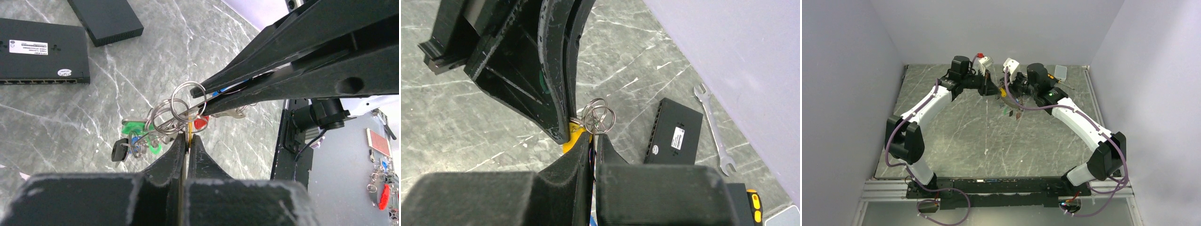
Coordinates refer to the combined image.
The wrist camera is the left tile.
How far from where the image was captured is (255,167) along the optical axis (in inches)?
18.42

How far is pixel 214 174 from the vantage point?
7.8 centimetres

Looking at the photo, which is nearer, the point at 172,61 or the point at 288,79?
the point at 288,79

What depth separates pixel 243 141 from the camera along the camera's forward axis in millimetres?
475

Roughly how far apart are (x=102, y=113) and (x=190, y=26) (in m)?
0.309

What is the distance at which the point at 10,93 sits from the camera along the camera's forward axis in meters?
0.301

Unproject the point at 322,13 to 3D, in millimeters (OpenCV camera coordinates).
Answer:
(51, -42, 83)

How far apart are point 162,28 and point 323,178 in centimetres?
58.3

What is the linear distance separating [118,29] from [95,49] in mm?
57

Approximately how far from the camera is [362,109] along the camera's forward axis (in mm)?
413

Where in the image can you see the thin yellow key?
[189,128]

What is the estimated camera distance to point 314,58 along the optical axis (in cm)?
9.4

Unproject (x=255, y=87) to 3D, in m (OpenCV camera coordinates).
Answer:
(0.030, -0.014, 0.108)

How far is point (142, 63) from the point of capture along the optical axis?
0.417 m

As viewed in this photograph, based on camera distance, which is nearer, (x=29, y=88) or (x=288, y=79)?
(x=288, y=79)

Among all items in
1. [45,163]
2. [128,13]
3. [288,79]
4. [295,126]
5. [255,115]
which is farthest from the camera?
[295,126]

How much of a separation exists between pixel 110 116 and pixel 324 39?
34.4 cm

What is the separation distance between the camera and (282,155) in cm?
51.7
